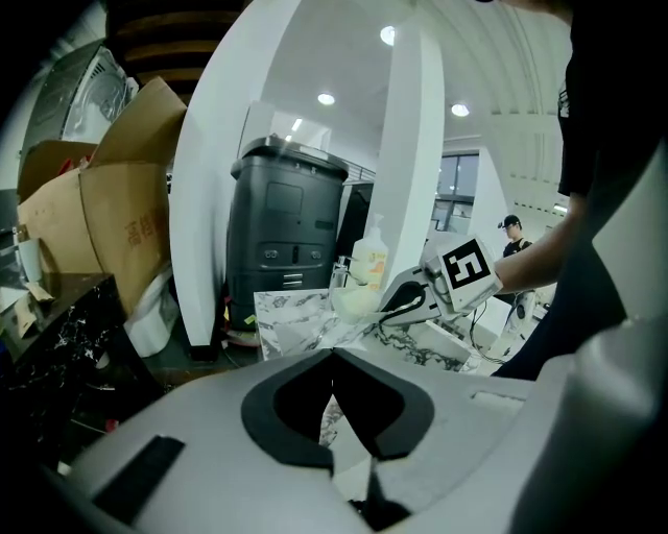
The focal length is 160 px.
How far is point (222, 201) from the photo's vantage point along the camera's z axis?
931mm

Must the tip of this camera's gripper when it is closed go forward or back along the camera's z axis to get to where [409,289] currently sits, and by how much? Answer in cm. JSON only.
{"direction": "forward", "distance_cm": 14.2}

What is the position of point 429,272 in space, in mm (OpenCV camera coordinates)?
(142, 8, 213)

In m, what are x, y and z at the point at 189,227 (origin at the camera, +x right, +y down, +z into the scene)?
(-0.514, -0.141, 0.439)

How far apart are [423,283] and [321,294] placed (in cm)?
32.6

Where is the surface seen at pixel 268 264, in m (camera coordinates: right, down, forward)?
(-0.297, -0.013, 0.692)

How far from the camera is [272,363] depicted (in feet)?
0.252

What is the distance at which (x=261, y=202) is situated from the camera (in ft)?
1.966

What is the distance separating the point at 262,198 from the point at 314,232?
288 mm

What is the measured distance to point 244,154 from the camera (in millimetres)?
533

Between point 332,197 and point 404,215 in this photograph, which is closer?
point 404,215

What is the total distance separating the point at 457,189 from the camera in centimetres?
419.6

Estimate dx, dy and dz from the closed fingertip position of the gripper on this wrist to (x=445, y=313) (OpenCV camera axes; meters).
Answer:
(0.152, 0.013, 0.083)

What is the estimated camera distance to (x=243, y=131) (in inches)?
45.01

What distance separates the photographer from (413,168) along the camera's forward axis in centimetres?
54.3

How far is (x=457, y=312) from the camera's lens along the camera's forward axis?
0.590 feet

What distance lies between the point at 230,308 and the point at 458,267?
0.904 m

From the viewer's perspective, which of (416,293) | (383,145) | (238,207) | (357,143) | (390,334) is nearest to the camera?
(416,293)

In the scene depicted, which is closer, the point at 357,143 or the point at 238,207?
the point at 238,207

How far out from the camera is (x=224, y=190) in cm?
94.5

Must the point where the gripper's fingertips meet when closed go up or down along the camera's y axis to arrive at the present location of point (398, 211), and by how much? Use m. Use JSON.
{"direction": "up", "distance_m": 0.295}

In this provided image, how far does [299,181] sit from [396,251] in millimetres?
525

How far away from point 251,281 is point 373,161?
260.35 inches

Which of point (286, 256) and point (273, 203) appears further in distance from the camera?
point (286, 256)

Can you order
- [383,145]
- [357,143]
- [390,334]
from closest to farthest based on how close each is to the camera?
[390,334]
[383,145]
[357,143]

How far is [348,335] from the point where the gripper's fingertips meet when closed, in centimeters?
43.6

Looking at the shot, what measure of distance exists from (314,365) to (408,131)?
86.8 centimetres
